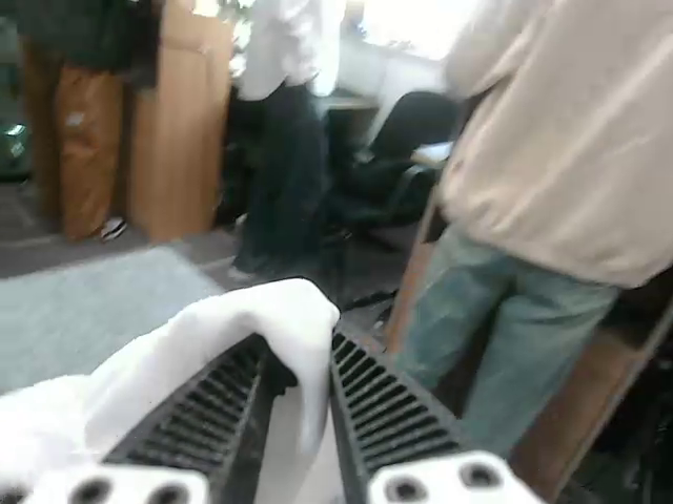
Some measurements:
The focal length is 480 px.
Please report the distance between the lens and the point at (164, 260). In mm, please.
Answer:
Roughly 639 millimeters
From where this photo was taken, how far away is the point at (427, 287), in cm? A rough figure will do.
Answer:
Roughly 100 centimeters
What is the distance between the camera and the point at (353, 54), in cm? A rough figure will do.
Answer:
Roughly 221 centimeters
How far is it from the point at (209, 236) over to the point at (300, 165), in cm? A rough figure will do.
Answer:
Roughly 79 centimeters
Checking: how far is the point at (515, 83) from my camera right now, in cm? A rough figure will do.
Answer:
Roughly 72 centimeters
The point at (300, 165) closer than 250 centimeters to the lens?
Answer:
Yes
